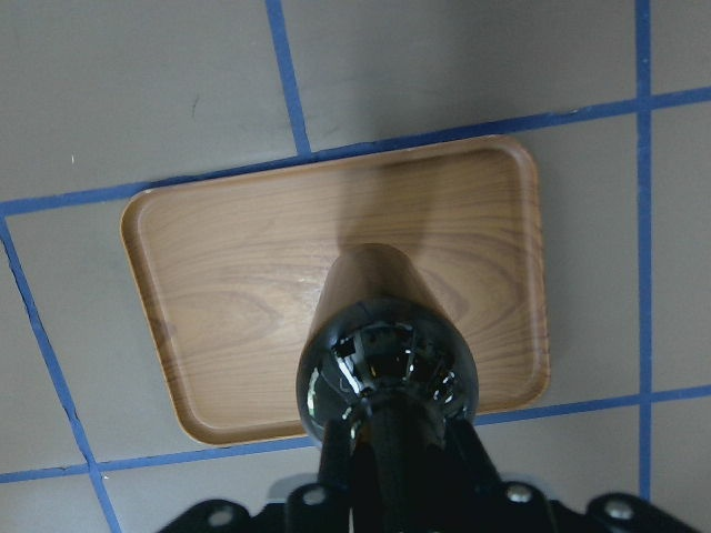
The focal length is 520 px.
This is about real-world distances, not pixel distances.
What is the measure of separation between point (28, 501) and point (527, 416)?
0.463 metres

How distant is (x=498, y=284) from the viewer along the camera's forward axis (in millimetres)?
406

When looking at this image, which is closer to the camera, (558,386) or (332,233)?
(332,233)

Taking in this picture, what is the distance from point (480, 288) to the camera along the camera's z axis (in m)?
0.407

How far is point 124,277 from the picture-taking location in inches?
16.11

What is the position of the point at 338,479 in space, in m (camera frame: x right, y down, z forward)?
(-0.005, 0.051, 0.124)

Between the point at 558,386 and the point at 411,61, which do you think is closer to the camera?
the point at 411,61

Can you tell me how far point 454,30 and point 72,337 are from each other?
38.1 centimetres

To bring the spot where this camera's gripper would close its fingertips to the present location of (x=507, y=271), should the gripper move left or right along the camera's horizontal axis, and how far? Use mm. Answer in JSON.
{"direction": "right", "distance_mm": 104}

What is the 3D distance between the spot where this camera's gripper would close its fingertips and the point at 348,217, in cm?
25.2

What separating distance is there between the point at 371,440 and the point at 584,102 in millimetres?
312

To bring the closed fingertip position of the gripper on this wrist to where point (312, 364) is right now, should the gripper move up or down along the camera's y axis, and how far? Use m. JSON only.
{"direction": "up", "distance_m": 0.020}

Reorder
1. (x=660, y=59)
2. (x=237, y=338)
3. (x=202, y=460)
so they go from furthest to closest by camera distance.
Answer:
(x=202, y=460) > (x=237, y=338) > (x=660, y=59)

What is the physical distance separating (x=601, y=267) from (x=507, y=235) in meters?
0.080

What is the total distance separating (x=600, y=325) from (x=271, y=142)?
0.973ft

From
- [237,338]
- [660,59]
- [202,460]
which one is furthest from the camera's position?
[202,460]

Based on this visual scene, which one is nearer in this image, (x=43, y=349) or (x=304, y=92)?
(x=304, y=92)

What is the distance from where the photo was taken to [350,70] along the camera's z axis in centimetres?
36.2

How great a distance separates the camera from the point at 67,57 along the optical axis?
36.2 centimetres

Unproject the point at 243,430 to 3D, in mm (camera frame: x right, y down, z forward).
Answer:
(-100, 141, 450)

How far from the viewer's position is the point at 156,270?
406mm

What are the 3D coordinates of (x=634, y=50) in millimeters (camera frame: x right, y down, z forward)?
(191, -151, 355)

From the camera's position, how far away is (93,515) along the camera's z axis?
18.94 inches

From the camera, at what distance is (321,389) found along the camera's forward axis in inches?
7.63

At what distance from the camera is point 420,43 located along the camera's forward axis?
1.168ft

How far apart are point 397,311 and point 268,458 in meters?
0.311

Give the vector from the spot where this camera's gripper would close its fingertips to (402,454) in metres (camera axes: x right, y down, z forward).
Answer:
(0.000, -0.005, -0.016)
